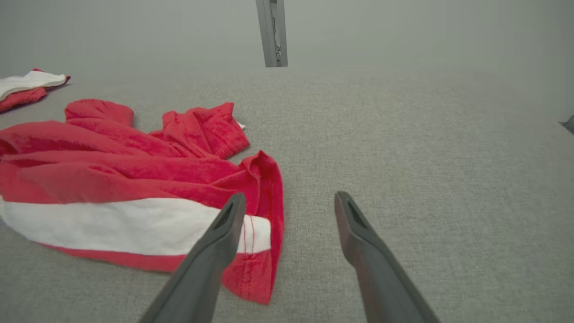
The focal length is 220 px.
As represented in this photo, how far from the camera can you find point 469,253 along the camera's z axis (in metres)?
0.150

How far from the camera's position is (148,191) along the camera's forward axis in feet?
0.471

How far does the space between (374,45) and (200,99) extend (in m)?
0.530

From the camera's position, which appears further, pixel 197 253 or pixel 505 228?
pixel 505 228

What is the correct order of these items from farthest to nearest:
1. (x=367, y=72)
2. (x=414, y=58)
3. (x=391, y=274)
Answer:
(x=414, y=58), (x=367, y=72), (x=391, y=274)

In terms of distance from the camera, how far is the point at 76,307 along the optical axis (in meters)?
0.144

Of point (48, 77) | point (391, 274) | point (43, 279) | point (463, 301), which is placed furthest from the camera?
point (48, 77)

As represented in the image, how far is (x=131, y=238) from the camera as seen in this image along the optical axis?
0.141 meters

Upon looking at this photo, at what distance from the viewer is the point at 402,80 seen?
31.5cm

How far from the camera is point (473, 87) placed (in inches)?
11.88

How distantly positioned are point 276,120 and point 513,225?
0.229m

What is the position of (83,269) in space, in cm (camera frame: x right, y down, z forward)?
(-14.9, 6.5, 15.6)

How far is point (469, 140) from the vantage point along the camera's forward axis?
22.0 cm

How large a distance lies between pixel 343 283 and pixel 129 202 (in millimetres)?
148

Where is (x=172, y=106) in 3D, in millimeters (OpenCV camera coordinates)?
(-148, -96, 286)

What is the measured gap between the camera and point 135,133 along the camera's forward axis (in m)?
0.189

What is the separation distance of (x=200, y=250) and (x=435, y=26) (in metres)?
0.747

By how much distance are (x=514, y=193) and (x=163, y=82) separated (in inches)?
18.11

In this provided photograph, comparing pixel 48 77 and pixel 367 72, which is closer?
pixel 367 72

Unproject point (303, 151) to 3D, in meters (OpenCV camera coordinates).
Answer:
(0.017, -0.028, 0.214)

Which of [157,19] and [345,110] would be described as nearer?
[345,110]

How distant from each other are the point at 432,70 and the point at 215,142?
350 millimetres

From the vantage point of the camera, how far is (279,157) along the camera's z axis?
21.0cm
